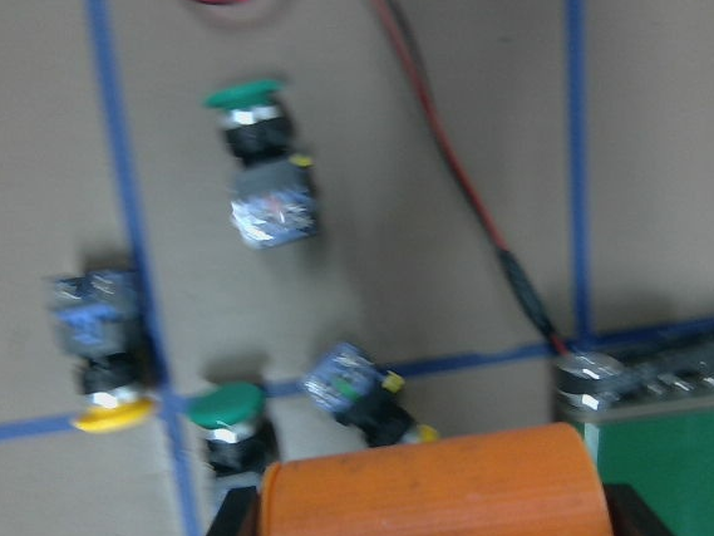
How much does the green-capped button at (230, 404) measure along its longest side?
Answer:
about 3.8cm
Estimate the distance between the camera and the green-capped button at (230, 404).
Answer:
about 29.6cm
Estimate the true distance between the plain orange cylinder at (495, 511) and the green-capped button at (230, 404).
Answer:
about 19.6cm
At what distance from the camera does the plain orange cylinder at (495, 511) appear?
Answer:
about 12.8cm
